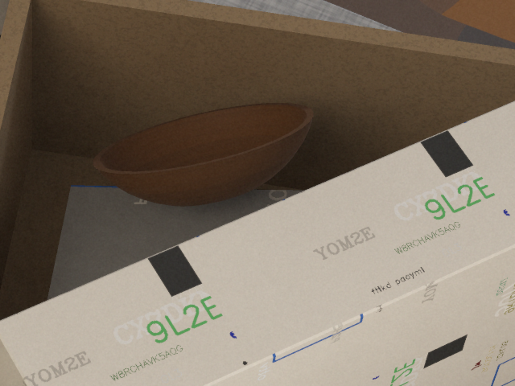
How far into the scene is the spot at x=336, y=334, counting from the camera? Answer: By my estimate, the spot at x=336, y=334 is 75.8 cm from the camera.
Could you figure out which of the spot at x=125, y=291 and the bowl at x=203, y=146 is farther away? Answer: Seen from the camera, of the spot at x=125, y=291 and the bowl at x=203, y=146 the further one is the bowl at x=203, y=146.
For this image, determine the depth of the spot at x=17, y=18. Answer: The spot at x=17, y=18 sits 93.6 cm from the camera.
Determine whether the spot at x=137, y=256 is positioned at a distance of less than 200 cm from the camera. Answer yes or no. Answer: Yes.
How far would I have to move to get from the bowl at x=203, y=146 to the spot at x=17, y=18 in a straight line? Answer: The actual distance between the bowl at x=203, y=146 and the spot at x=17, y=18 is close to 10.2 cm.
